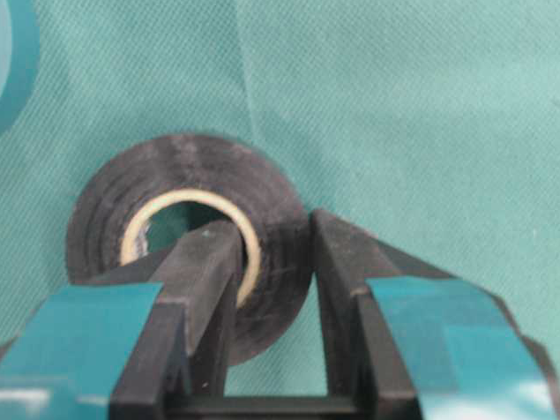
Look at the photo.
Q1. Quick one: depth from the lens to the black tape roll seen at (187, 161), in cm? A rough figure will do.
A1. 14

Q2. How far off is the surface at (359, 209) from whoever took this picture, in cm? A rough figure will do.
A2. 17

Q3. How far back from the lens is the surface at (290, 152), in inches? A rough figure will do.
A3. 7

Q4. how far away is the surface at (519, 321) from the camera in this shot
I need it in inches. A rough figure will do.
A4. 4

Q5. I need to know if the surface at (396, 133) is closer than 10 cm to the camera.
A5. no

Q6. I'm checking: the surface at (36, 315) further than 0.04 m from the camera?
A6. yes

